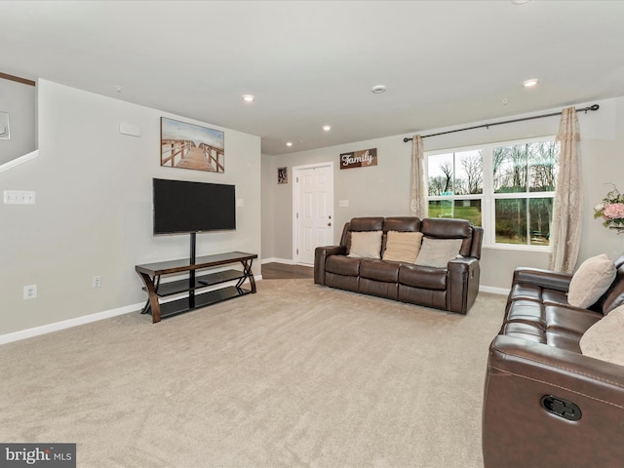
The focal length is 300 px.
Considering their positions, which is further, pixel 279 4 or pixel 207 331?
pixel 207 331

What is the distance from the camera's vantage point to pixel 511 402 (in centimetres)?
116

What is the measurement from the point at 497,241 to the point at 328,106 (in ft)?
9.94

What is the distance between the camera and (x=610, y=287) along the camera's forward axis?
2.18 meters

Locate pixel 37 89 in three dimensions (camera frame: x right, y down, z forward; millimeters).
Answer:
(-2545, -1343, 2809)

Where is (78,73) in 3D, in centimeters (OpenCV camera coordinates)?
(-208, -143, 270)

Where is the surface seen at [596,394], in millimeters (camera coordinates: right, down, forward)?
(962, 543, 1025)

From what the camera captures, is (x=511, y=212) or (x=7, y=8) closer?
(x=7, y=8)

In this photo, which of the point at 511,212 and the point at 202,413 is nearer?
the point at 202,413

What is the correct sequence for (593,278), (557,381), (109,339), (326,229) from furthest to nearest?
(326,229) → (109,339) → (593,278) → (557,381)

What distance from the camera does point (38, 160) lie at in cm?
281

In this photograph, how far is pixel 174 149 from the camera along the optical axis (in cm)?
384

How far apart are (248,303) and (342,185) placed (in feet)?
9.76

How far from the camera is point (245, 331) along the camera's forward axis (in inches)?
114

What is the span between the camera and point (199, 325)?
306 cm

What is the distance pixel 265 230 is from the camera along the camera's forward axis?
672 centimetres

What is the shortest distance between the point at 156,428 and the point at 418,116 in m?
4.18

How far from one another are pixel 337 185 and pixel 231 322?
3484mm

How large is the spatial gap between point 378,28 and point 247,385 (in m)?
2.56

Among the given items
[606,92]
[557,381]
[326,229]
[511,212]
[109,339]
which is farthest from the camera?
[326,229]

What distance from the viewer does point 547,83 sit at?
2986mm

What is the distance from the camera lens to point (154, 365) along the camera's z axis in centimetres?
225

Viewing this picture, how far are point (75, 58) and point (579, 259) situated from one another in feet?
18.2
